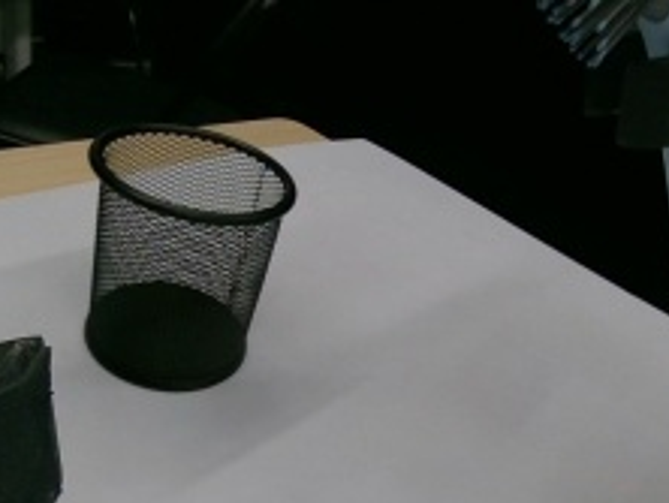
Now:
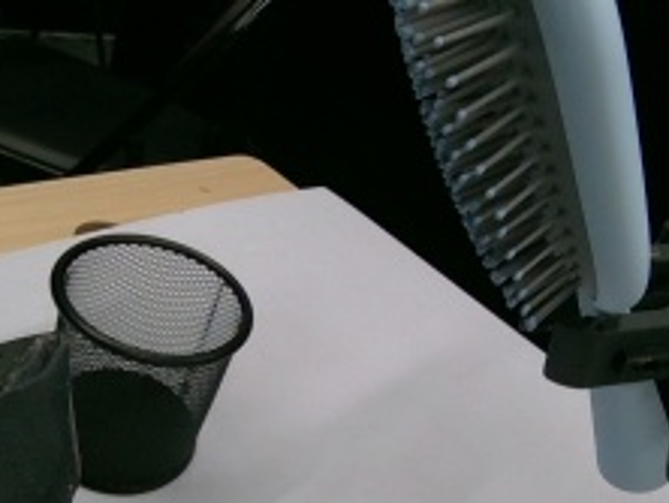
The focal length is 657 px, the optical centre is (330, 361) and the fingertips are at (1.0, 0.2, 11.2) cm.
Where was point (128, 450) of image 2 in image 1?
[175, 350]
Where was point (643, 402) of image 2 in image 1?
out of view
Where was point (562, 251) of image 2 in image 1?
out of view
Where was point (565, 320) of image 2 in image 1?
[633, 61]
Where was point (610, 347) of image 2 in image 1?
out of view
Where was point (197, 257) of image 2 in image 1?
[237, 145]
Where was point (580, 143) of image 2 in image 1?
out of view
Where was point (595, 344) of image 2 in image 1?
out of view
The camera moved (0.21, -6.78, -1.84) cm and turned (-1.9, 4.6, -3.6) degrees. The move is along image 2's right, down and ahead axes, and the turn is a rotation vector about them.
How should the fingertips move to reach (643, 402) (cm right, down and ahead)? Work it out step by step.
In image 1: out of view, so can't triangulate
Estimated depth: about 22.5 cm
Right of the camera = (x - centre x) * depth / focal length = (643 - 330) * 22.5 / 657 = 10.7 cm
Down from the camera = (y - centre y) * depth / focal length = (402 - 361) * 22.5 / 657 = 1.4 cm
From the fingertips = (right, down, depth) - fingertips = (10.7, 1.4, 22.5) - (1.0, 0.2, 11.2) = (9.7, 1.2, 11.3) cm
Between the fingers? no
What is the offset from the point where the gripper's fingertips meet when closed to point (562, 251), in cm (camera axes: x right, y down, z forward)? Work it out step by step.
In image 1: out of view, so can't triangulate
Estimated depth: about 16.4 cm
Right of the camera = (x - centre x) * depth / focal length = (562 - 330) * 16.4 / 657 = 5.8 cm
Down from the camera = (y - centre y) * depth / focal length = (251 - 361) * 16.4 / 657 = -2.7 cm
From the fingertips = (right, down, depth) - fingertips = (5.8, -2.7, 16.4) - (1.0, 0.2, 11.2) = (4.8, -2.9, 5.2) cm
Between the fingers? no
